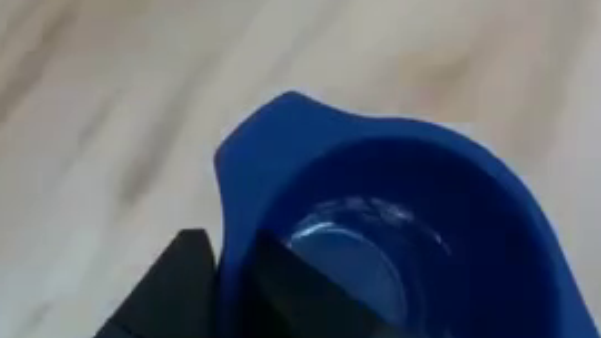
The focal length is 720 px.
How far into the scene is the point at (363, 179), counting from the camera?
11.9 centimetres
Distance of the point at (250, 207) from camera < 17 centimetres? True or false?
True
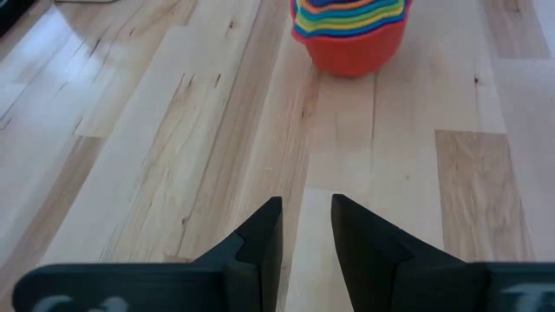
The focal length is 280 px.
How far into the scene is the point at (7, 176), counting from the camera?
23.6 centimetres
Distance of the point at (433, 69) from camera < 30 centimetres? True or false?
True
